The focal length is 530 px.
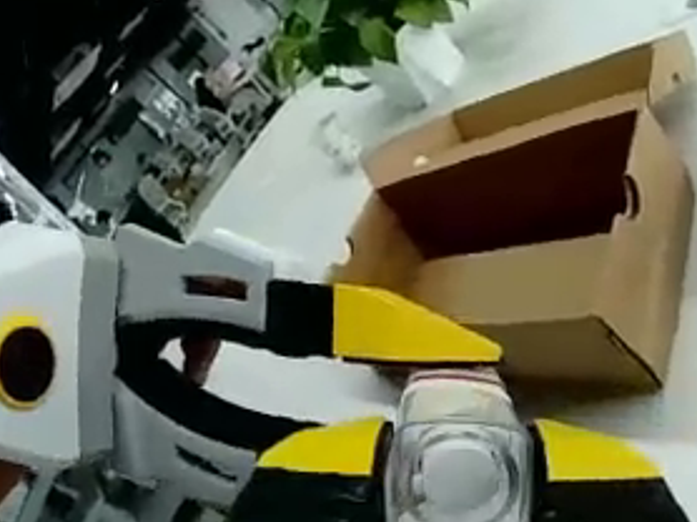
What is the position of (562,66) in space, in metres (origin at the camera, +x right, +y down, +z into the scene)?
(0.256, -0.234, 0.572)

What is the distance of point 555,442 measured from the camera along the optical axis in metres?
0.096

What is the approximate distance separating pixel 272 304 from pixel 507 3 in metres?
0.908

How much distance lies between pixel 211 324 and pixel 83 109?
690.7 centimetres

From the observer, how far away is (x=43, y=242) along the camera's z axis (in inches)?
5.68

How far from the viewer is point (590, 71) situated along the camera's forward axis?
17.38 inches

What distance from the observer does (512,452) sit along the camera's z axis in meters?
0.098

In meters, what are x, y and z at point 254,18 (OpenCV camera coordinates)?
(-1.250, -2.869, 5.934)

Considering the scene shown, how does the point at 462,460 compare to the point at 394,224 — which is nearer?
the point at 462,460

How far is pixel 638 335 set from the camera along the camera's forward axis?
0.245m

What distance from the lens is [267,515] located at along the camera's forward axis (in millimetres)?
74

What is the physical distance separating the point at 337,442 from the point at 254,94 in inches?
247.29

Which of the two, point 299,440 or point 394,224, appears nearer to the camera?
point 299,440

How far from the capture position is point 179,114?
245.96 inches

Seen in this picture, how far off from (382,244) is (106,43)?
6.653 metres

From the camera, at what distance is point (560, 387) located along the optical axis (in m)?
0.320

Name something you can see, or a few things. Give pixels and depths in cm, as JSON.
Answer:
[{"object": "open shoe box", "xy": [540, 232], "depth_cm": 42.6}]

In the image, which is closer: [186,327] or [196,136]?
[186,327]
